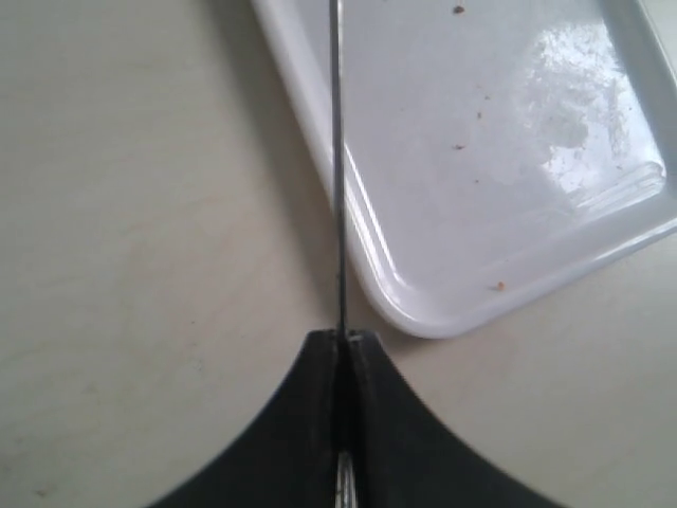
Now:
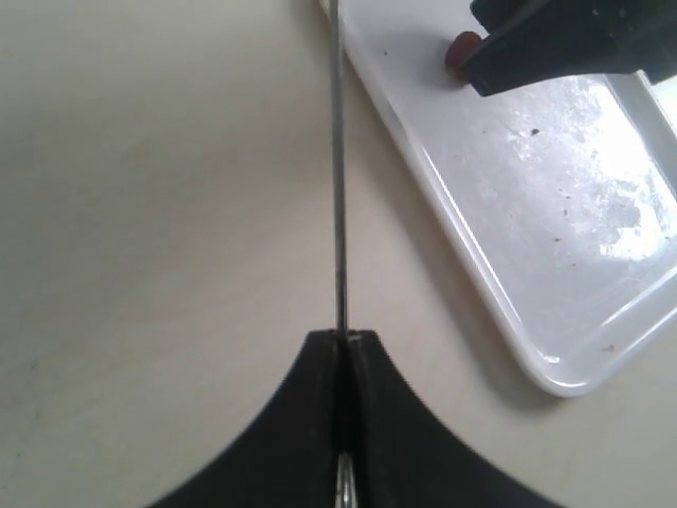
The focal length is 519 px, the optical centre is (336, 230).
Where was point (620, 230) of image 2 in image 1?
[553, 148]
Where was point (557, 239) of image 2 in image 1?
[460, 147]
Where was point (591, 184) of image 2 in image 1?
[526, 87]
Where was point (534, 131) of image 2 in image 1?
[458, 10]
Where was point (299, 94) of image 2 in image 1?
out of view
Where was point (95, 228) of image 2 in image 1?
out of view
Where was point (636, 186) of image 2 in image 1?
[589, 99]
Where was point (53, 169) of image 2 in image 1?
out of view
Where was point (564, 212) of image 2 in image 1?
[478, 115]
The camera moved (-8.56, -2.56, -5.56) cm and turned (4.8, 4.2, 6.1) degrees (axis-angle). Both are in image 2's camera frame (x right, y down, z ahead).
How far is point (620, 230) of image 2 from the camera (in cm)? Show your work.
Match in image 1: (553, 148)
Lens distortion: small
With the camera's turn undone = (553, 148) rotated by (-4.8, -4.2, -6.1) degrees = (500, 174)
Shift in x = 500 - 620 = -120 px
Pixels from centre = 500 - 336 = 164 px
Depth = (focal length * move right - pixels from centre * move ahead) / shift = (519 * (-8.56) - 164 * (-5.56)) / (-120) = (-4442.64 - (-911.84)) / (-120) = -3530.8 / (-120) = 29.4 cm
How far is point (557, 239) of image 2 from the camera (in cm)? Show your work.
Match in image 1: (460, 147)
Lens distortion: small
With the camera's turn undone = (460, 147) rotated by (-4.8, -4.2, -6.1) degrees = (412, 182)
Shift in x = 412 - 557 = -145 px
Pixels from centre = 412 - 336 = 76 px
Depth = (focal length * move right - pixels from centre * move ahead) / shift = (519 * (-8.56) - 76 * (-5.56)) / (-145) = (-4442.64 - (-422.56)) / (-145) = -4020.08 / (-145) = 27.7 cm
